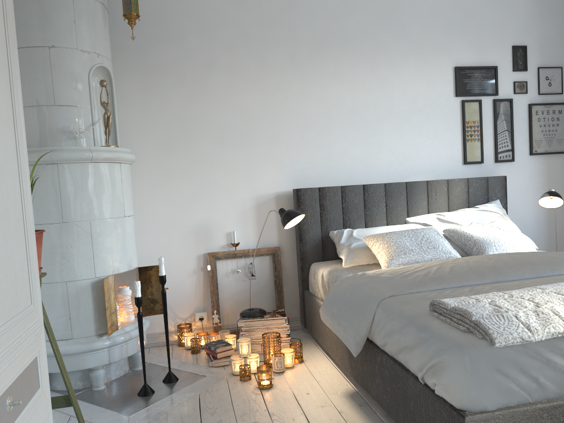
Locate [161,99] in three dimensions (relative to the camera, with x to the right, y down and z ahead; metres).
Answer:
(-0.84, -0.84, 3.39)

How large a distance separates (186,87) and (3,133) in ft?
8.36

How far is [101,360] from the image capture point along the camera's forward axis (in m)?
2.68

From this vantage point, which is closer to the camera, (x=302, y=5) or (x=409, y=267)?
(x=409, y=267)

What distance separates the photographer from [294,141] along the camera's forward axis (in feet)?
11.8

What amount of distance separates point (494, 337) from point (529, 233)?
285cm

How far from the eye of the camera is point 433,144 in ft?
12.5

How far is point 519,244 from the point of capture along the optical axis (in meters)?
3.11

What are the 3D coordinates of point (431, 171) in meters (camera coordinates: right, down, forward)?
(1.17, -0.38, 3.83)

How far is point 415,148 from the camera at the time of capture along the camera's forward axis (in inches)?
149

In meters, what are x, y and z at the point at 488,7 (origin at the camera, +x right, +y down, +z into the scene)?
(1.63, -1.67, 3.85)

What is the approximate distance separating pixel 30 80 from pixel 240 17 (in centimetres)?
154

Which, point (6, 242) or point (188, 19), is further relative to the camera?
point (188, 19)

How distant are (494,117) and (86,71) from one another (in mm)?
3024

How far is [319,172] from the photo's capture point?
365 centimetres

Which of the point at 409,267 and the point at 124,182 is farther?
the point at 124,182

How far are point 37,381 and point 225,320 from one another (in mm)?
2508

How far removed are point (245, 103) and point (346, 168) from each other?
2.91 feet

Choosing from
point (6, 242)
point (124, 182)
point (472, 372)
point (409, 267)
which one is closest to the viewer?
point (6, 242)

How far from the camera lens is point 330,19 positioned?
360cm

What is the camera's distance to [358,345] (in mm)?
2222

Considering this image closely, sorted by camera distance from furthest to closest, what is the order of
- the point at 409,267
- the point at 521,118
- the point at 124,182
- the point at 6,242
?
the point at 521,118, the point at 124,182, the point at 409,267, the point at 6,242

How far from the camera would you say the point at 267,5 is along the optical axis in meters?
3.50
